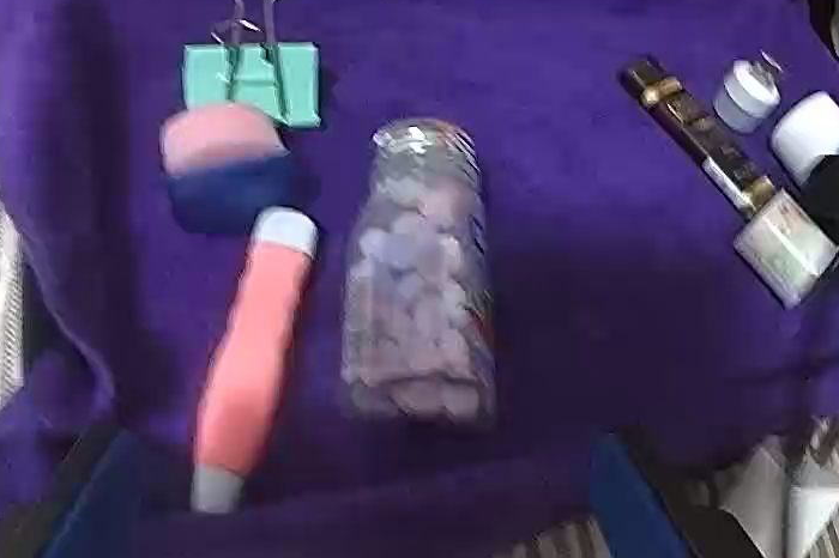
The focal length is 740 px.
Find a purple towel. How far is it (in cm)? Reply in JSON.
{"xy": [628, 315], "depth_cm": 22.1}
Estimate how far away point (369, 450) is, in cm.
18.0
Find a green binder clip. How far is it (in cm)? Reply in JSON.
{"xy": [261, 71], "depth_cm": 22.4}
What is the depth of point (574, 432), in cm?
19.4
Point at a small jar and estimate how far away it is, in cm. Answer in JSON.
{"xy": [415, 358], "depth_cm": 16.8}
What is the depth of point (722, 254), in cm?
24.5
